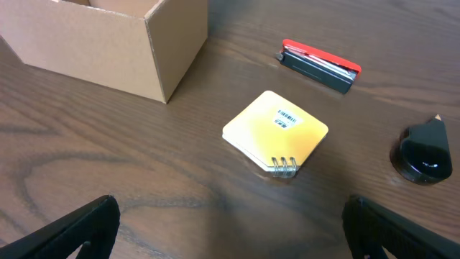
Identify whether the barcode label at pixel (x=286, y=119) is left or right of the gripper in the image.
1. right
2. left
1
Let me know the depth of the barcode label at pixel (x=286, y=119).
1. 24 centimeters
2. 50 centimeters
1
